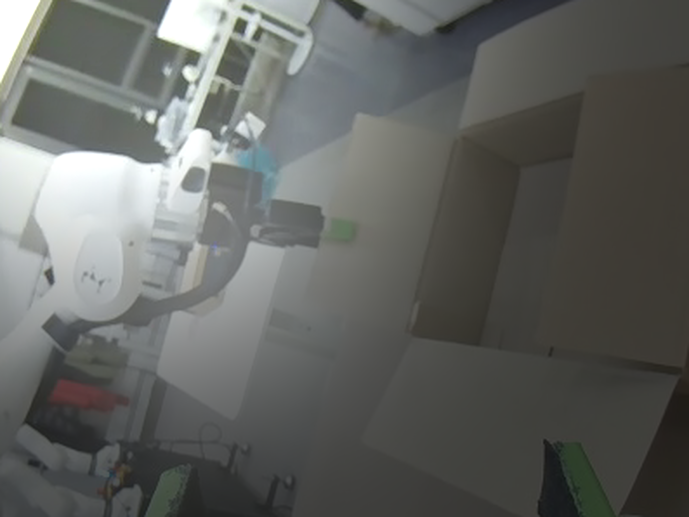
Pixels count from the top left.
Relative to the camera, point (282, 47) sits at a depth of 4.84 m.
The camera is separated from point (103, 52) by 4.61 m.
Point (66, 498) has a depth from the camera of 2.22 m.
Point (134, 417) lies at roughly 4.57 m from the camera.
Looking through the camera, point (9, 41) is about 3.97 m away.
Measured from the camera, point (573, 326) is 0.45 m away.
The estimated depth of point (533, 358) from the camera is 0.51 m.
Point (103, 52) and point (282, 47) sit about 1.42 m from each other.
